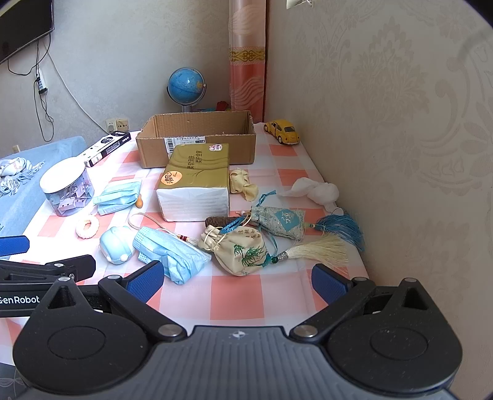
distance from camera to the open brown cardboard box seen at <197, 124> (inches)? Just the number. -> 19.8
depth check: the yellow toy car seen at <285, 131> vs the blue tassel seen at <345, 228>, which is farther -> yellow toy car
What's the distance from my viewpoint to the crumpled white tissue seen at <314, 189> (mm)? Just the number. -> 339
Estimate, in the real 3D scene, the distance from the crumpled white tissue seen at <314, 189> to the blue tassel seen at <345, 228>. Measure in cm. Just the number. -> 7.6
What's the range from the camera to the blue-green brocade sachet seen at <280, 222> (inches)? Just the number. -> 11.5
